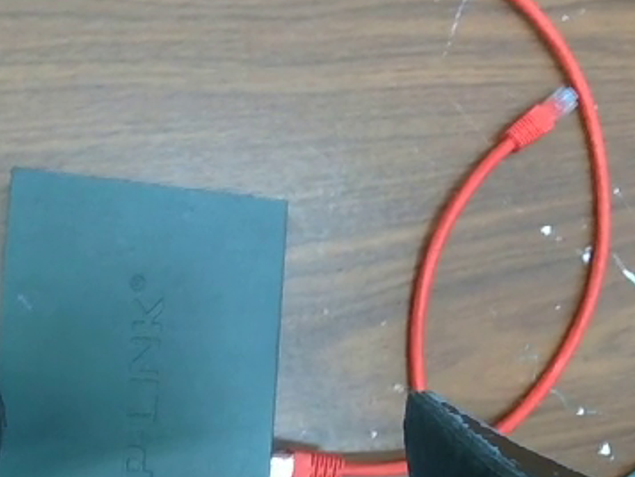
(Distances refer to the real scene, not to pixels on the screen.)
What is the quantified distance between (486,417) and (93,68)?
22.4cm

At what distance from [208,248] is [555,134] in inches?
7.40

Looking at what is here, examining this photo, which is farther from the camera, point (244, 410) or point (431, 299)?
point (431, 299)

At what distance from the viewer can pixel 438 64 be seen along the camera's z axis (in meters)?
0.325

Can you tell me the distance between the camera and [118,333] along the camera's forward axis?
0.232m

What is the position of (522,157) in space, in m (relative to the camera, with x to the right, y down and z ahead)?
(0.094, -0.037, 0.338)

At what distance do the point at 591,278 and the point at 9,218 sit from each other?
261mm

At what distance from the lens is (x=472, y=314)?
318mm

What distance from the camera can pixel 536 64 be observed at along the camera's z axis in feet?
1.138

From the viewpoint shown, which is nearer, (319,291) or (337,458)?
(337,458)

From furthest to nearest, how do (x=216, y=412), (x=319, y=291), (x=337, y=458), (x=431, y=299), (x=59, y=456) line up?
(x=431, y=299) → (x=319, y=291) → (x=337, y=458) → (x=216, y=412) → (x=59, y=456)

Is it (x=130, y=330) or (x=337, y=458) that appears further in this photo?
(x=337, y=458)

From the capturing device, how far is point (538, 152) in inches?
13.46

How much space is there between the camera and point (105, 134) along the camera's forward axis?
26.3 centimetres

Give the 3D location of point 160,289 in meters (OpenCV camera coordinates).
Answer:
(-0.055, 0.018, 0.240)

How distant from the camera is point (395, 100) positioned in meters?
0.315

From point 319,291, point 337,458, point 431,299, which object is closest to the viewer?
point 337,458

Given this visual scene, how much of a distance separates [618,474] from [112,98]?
0.289 metres

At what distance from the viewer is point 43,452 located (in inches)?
8.57

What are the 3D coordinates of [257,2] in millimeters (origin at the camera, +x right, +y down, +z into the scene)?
(-26, -97, 294)

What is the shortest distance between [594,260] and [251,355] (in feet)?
0.604

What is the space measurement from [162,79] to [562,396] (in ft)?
0.754

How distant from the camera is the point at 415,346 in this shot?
0.300 metres
